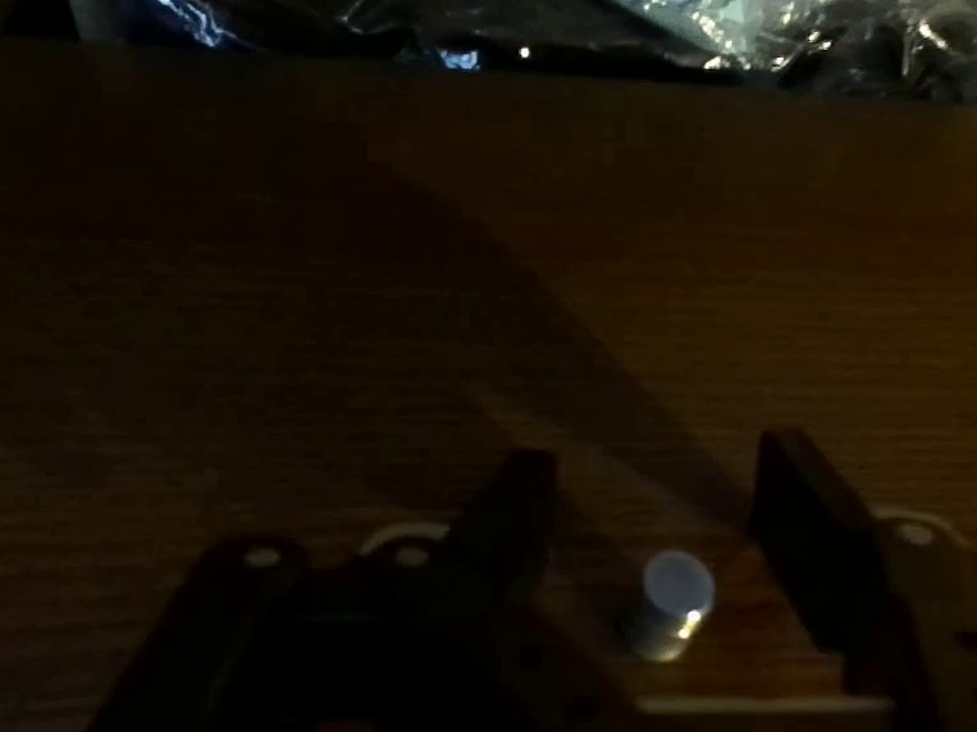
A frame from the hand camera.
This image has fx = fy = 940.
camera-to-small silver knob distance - 5.7 inches
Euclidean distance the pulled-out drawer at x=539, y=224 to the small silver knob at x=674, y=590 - 4.1 inches
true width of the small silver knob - 0.4 inches
